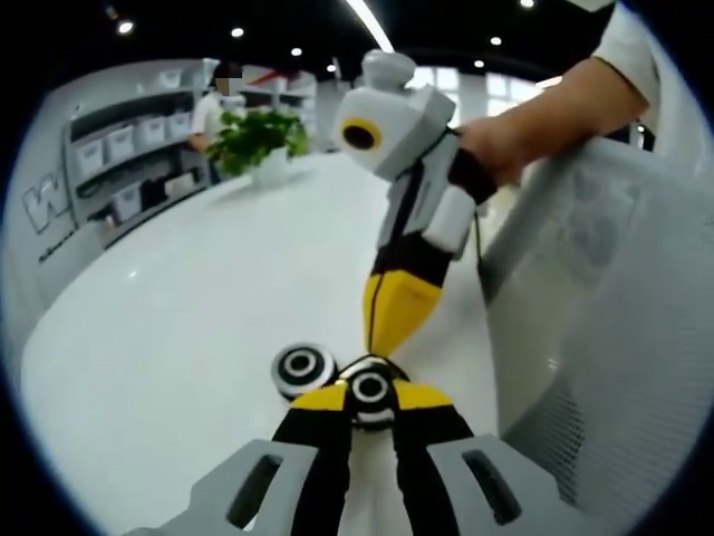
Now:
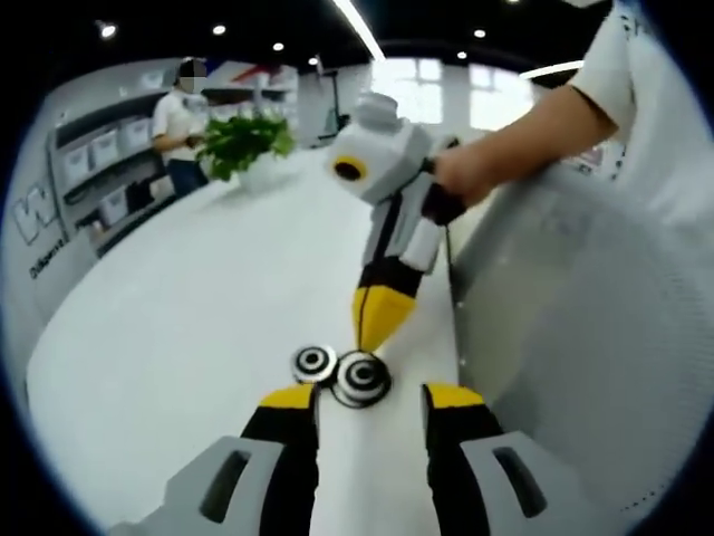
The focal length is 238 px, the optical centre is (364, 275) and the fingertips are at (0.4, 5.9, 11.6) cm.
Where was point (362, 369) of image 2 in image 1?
[370, 380]
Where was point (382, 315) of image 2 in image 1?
[398, 307]
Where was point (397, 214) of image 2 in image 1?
[419, 186]
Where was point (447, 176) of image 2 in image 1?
[476, 143]
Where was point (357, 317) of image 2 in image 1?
[368, 311]
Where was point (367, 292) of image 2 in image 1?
[381, 279]
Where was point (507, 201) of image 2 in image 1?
[542, 181]
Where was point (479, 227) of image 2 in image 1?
[511, 214]
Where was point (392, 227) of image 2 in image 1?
[412, 201]
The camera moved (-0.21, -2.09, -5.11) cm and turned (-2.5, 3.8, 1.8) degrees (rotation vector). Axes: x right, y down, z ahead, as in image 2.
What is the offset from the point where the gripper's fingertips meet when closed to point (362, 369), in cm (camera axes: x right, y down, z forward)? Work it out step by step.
Same point in image 1: (370, 380)
Lens distortion: small
Corrected for the turn = (370, 380) rotated by (2.5, -3.8, -1.8) degrees = (357, 368)
Disparity in x = 357 − 362 = -5 px, too small to triangulate
Depth by eye ≈ 18.7 cm
Right of the camera ≈ -0.2 cm
Down from the camera ≈ 7.9 cm
Offset = (right, down, depth) − fingertips = (-0.2, 7.9, 18.7) − (0.4, 5.9, 11.6) = (-0.6, 2.0, 7.1) cm
Would the fingertips close on that exact spot? no
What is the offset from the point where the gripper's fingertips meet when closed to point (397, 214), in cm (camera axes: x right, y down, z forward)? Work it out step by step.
Same point in image 1: (419, 186)
Lens distortion: too large to triangulate
Depth by eye ≈ 19.1 cm
Right of the camera ≈ 2.8 cm
Down from the camera ≈ -5.0 cm
Offset = (right, down, depth) − fingertips = (2.8, -5.0, 19.1) − (0.4, 5.9, 11.6) = (2.4, -10.9, 7.5) cm
Would the fingertips close on that exact spot? no
